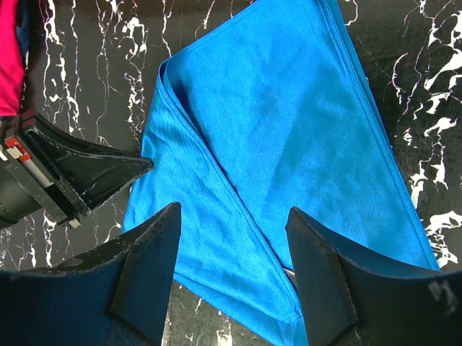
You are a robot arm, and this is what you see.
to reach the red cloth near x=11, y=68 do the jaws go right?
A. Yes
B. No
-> B
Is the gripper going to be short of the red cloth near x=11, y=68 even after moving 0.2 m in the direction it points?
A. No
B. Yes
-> B
